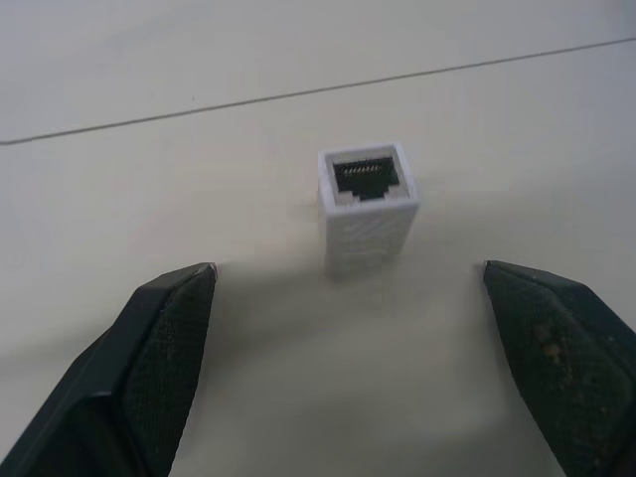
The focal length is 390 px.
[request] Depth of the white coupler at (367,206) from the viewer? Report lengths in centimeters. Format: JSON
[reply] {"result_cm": 8.3}
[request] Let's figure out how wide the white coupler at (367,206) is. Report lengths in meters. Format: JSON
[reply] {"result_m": 0.021}
